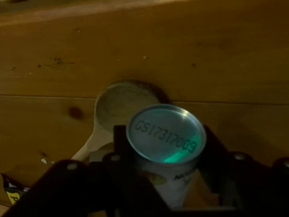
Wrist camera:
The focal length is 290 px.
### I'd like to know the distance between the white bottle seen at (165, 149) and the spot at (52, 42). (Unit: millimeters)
148

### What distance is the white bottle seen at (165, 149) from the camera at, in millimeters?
139

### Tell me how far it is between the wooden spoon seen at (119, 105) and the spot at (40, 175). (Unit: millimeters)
242

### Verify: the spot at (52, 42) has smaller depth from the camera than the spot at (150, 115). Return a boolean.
false

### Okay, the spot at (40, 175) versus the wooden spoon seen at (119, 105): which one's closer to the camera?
wooden spoon seen at (119, 105)

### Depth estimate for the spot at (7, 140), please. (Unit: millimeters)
385

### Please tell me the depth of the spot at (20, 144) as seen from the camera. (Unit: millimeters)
379

